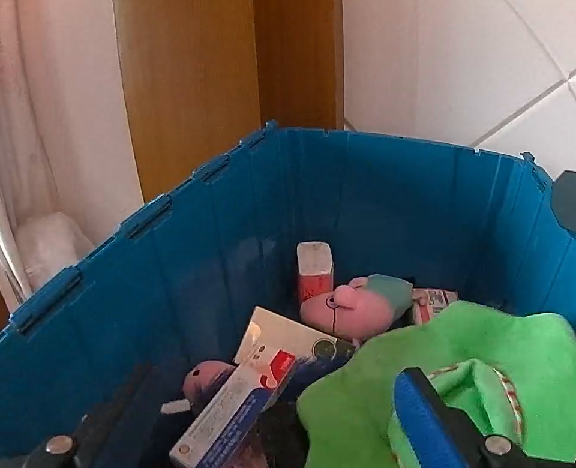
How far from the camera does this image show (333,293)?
0.492 metres

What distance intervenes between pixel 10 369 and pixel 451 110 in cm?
72.7

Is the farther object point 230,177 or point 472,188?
point 472,188

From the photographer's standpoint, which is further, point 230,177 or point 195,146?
point 195,146

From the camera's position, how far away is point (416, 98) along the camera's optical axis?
63.4 cm

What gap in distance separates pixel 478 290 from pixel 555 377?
15.69 inches

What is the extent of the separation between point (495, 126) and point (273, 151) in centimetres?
42.8

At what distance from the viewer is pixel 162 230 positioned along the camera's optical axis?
1.009 feet

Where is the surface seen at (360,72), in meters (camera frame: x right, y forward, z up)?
(0.139, 0.645, 0.308)

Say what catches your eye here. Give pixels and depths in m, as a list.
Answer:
- blue plastic crate (216, 227): 0.394 m
- small carton (314, 266): 0.553 m
- green plush hat (456, 395): 0.220 m
- white box (234, 416): 0.257 m
- pink pig plush (354, 308): 0.482 m

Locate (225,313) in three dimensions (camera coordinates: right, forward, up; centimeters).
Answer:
(-7.3, 41.6, -9.2)

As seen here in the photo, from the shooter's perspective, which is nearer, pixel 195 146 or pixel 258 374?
pixel 258 374

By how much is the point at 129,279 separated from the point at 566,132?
753mm

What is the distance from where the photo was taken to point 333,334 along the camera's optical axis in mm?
483

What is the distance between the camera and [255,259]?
0.487 metres

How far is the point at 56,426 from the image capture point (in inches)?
7.30

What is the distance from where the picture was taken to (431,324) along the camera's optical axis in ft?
0.908

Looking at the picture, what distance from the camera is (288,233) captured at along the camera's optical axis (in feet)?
1.941
